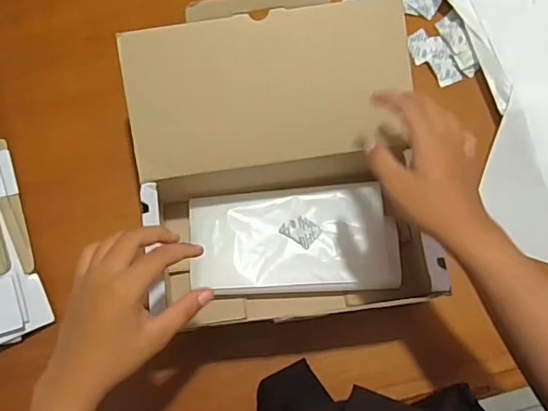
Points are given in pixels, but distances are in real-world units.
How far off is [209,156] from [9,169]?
0.265m

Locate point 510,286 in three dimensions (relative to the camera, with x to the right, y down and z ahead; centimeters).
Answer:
(16.6, 5.7, 36.8)

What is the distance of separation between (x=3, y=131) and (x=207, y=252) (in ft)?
0.985

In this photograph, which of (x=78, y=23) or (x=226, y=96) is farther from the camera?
(x=78, y=23)

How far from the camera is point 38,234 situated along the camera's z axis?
1.937 feet

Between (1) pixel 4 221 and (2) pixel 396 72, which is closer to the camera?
(2) pixel 396 72

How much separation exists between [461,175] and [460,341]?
23.7 centimetres

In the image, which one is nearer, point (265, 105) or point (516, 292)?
point (516, 292)

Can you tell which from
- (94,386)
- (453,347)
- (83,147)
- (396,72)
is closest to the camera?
(94,386)

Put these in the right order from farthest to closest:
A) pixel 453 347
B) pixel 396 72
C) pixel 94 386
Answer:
pixel 453 347 > pixel 396 72 > pixel 94 386

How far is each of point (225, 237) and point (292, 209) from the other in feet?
0.265

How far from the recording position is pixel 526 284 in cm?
36.5

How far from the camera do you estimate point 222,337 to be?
552 millimetres

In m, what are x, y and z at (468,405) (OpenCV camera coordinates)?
(0.173, 0.178, 0.464)

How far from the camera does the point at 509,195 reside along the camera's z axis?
62.7cm

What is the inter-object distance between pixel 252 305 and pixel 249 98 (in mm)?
226

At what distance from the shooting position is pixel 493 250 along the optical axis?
37.6cm

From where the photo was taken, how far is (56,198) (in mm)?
601

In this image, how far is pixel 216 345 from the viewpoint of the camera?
0.552 m

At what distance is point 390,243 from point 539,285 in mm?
209

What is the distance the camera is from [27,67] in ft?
2.104

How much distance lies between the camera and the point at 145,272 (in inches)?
14.55

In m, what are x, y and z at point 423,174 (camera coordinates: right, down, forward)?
(0.115, -0.024, 0.398)
